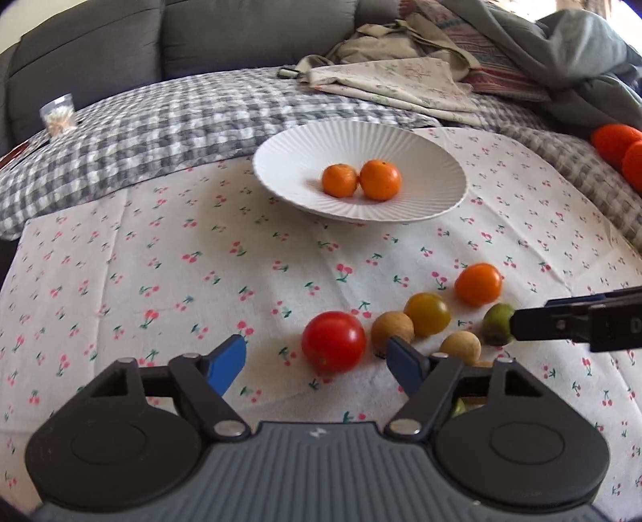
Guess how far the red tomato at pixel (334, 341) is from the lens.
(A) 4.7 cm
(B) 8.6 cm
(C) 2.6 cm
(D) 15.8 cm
D
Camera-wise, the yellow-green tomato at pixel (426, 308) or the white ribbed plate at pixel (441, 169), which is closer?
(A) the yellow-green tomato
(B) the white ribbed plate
A
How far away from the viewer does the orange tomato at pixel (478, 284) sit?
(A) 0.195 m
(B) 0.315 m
A
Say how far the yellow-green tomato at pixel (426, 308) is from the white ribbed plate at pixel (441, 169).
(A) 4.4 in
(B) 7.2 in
B
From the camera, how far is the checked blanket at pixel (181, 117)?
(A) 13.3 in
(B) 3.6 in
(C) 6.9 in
A
